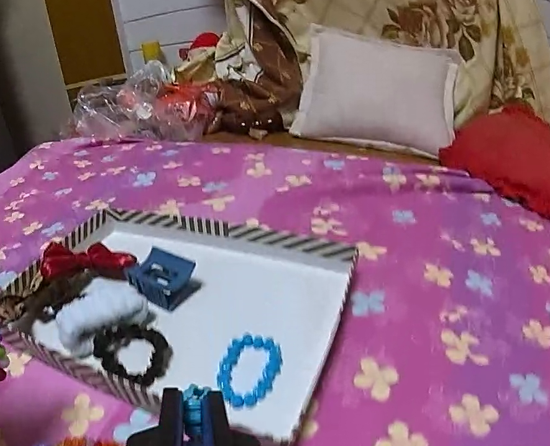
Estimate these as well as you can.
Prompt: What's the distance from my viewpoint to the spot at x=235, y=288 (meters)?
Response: The spot at x=235, y=288 sits about 0.382 meters away.

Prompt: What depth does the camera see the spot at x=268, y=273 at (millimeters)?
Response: About 402 millimeters.

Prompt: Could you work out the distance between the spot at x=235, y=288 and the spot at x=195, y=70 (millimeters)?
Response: ~916 millimeters

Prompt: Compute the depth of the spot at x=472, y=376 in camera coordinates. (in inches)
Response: Looks like 11.1 inches.

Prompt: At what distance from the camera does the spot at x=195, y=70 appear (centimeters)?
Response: Close to 109.6 centimeters.

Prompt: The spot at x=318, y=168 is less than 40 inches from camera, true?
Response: yes

